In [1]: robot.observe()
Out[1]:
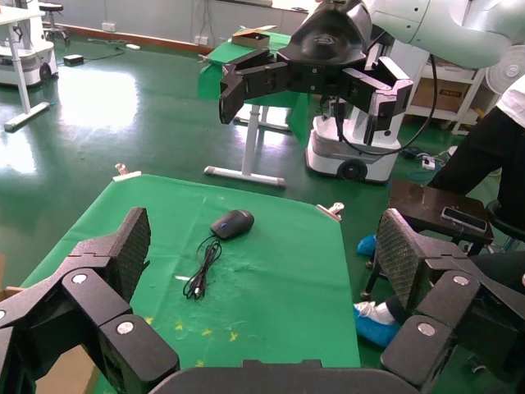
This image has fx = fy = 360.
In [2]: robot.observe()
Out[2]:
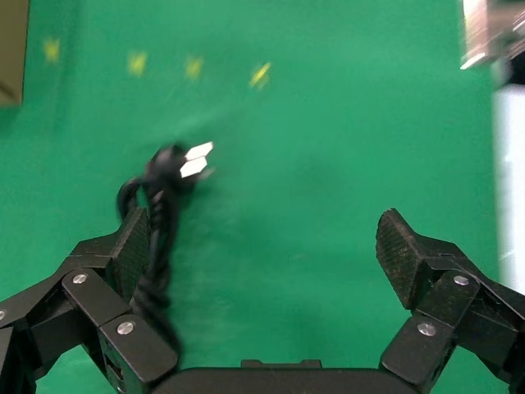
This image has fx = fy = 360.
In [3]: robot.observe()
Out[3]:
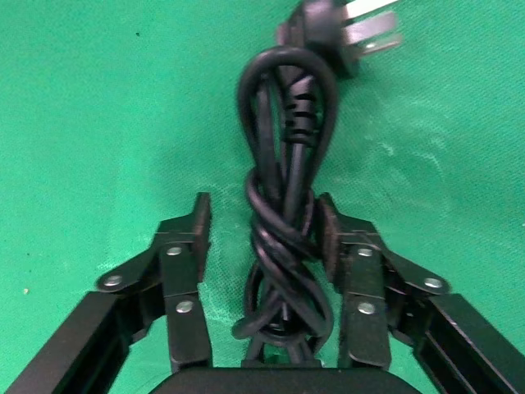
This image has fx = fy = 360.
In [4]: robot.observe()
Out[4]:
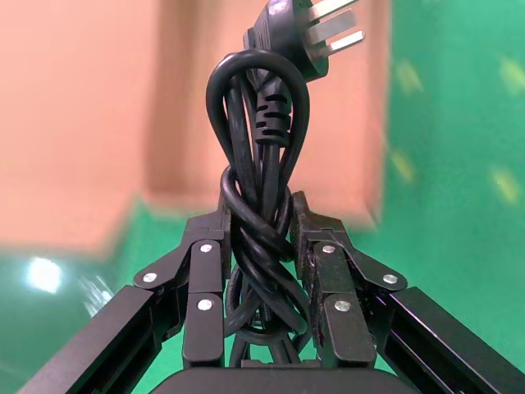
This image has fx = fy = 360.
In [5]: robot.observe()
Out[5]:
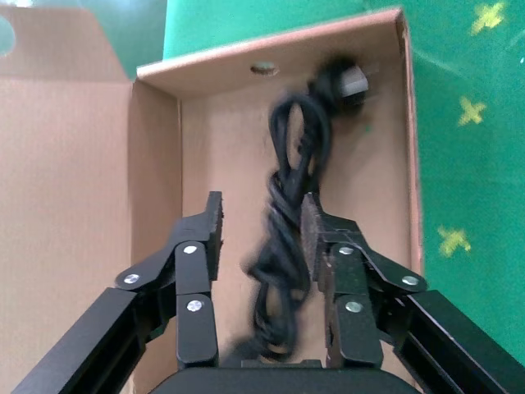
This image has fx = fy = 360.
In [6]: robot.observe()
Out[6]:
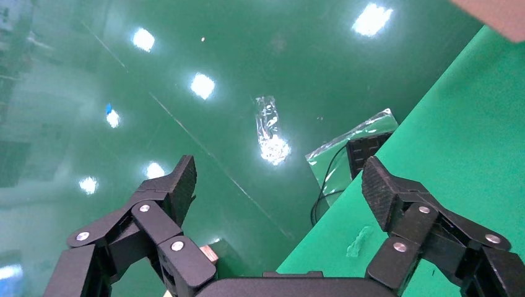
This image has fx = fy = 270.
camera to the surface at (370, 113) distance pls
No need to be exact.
0.3 m from the camera.
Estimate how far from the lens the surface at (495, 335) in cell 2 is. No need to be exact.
Depth: 0.1 m.
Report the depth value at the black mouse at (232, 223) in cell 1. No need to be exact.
Depth: 0.8 m.
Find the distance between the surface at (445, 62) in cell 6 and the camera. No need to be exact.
It's roughly 0.3 m from the lens.
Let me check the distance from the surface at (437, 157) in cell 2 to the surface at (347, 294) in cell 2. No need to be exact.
Estimated: 0.1 m.
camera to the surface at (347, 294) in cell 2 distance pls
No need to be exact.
About 0.2 m.
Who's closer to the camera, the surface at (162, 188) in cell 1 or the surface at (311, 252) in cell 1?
That's the surface at (311, 252) in cell 1.
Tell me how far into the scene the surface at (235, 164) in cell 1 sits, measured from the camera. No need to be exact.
It's about 2.3 m away.
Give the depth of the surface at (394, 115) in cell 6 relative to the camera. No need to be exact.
0.3 m from the camera.
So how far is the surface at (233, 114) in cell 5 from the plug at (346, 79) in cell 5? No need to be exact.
It's about 0.1 m.
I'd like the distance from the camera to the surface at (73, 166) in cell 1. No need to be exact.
Estimated at 2.1 m.
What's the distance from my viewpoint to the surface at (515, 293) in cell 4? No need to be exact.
0.2 m or so.
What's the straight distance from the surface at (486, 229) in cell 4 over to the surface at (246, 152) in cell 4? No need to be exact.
Roughly 0.2 m in a straight line.
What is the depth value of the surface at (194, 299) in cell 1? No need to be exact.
Somewhere near 0.6 m.
